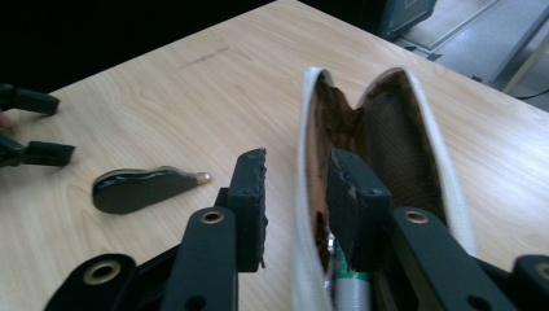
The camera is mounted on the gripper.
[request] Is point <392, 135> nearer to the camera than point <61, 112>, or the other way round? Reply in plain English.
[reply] Comparing point <61, 112> and point <392, 135>, the smaller distance from the camera belongs to point <392, 135>.
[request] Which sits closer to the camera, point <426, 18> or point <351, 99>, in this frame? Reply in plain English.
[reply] Comparing point <426, 18> and point <351, 99>, the smaller distance from the camera belongs to point <351, 99>.
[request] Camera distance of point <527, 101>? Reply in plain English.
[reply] The camera is separated from point <527, 101> by 123.6 centimetres.
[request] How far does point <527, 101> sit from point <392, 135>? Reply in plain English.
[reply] In the real scene, point <392, 135> and point <527, 101> are separated by 146.9 centimetres, point to point.
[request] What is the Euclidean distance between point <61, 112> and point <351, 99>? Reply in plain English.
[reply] Measured point to point, point <61, 112> and point <351, 99> are 37.0 centimetres apart.
